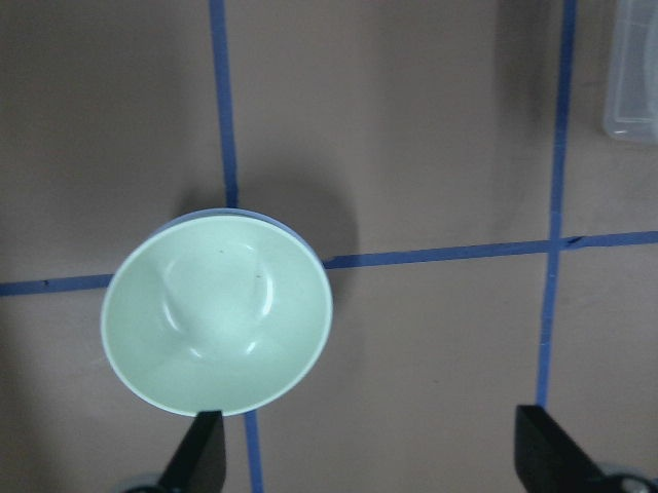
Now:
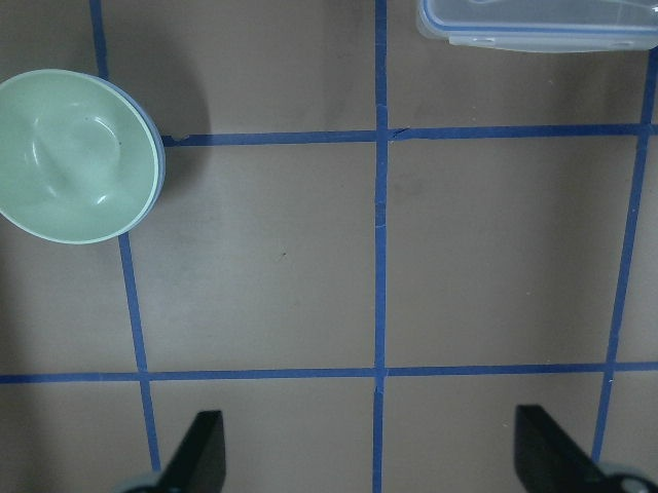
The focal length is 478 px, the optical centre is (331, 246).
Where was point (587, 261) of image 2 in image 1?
out of view
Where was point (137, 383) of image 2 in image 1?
out of view
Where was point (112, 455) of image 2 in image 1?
out of view
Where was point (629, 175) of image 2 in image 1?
out of view
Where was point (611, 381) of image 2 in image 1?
out of view
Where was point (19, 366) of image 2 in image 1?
out of view
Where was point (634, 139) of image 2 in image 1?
out of view
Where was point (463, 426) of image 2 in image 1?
out of view
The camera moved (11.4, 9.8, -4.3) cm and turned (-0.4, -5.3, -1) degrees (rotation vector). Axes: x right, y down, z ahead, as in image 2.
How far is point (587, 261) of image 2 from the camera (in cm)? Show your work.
Same point in image 1: out of view, so can't triangulate
Depth by eye ≈ 46.1 cm
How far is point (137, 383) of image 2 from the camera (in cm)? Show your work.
Same point in image 1: out of view, so can't triangulate
Depth by eye ≈ 50.2 cm
